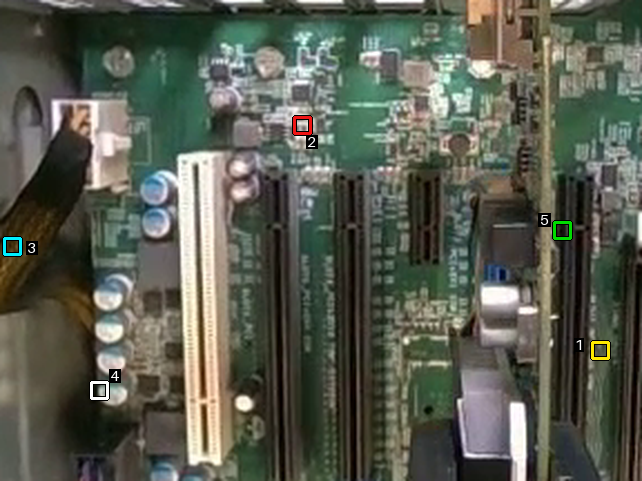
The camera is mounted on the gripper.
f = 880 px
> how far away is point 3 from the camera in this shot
around 18.9 centimetres
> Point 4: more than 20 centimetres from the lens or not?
yep
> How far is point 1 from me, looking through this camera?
around 24.3 centimetres
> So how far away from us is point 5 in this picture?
around 23.2 centimetres
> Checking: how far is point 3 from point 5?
around 13.5 centimetres
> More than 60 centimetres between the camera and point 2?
nope
